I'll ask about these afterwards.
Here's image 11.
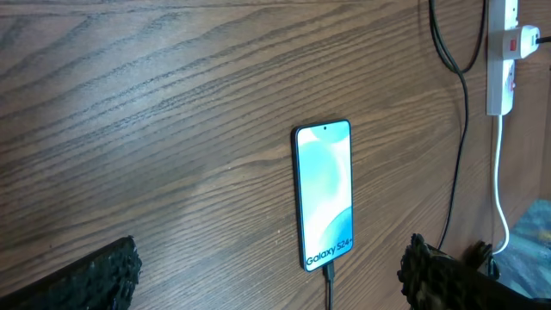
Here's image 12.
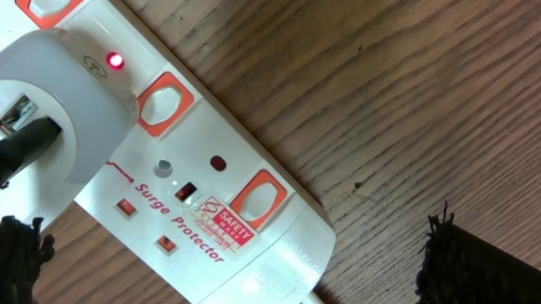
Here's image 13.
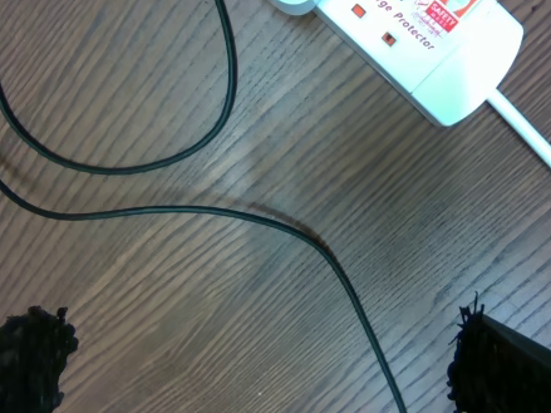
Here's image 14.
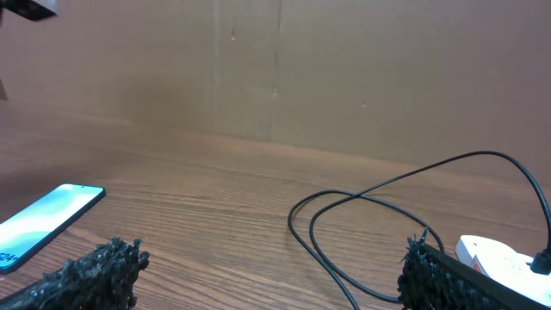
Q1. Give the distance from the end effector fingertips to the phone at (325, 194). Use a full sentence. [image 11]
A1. The gap from the gripper tips to the phone at (325, 194) is around 20.8cm.

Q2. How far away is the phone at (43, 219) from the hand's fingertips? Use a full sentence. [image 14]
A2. The distance from the fingertips to the phone at (43, 219) is 40.4cm.

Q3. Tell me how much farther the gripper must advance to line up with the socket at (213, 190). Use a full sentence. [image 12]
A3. The remaining forward travel before the fingers are even with the socket at (213, 190) is 5.7cm.

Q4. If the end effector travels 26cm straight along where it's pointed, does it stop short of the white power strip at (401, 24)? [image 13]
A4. no

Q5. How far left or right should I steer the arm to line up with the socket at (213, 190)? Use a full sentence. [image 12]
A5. Taken left-right from the claw, the socket at (213, 190) is located 0.9cm left.

